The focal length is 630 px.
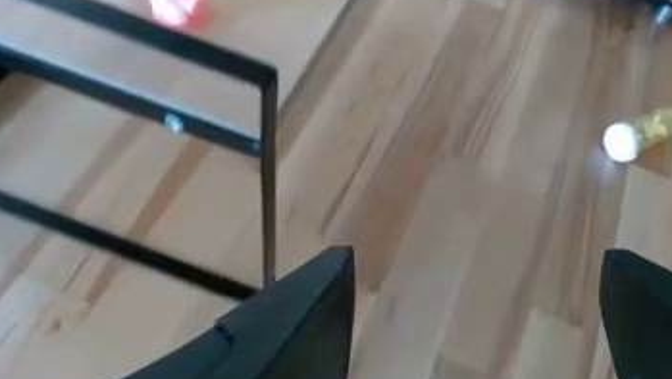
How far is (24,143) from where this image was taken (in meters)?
0.405

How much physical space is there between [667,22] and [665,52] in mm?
44

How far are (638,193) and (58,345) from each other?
0.367 m

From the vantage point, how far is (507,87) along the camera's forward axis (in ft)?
1.523

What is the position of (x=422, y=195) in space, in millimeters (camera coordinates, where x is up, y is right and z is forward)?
(-4, 57, 403)

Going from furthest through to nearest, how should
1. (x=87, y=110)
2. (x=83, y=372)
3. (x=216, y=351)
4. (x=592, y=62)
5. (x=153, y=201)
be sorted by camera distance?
(x=592, y=62), (x=87, y=110), (x=153, y=201), (x=83, y=372), (x=216, y=351)

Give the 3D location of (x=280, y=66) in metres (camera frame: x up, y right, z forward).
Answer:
(0.050, -0.021, 0.256)

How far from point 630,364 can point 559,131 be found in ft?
1.247

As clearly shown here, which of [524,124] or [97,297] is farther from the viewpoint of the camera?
[524,124]

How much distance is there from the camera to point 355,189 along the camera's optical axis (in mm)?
403

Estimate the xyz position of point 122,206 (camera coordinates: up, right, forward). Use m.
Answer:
(-0.010, -0.122, 0.385)

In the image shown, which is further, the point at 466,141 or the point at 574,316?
the point at 466,141

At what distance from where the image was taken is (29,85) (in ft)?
1.411

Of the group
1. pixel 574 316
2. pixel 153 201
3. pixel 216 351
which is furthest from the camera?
pixel 153 201

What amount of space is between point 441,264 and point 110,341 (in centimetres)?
18.5

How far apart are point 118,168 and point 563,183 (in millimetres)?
288

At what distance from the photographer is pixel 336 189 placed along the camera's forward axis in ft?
1.318

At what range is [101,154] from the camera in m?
0.404

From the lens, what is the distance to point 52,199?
0.385 metres

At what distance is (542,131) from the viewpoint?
442 mm

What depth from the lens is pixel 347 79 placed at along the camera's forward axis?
1.491 feet

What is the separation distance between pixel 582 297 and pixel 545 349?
4.4cm
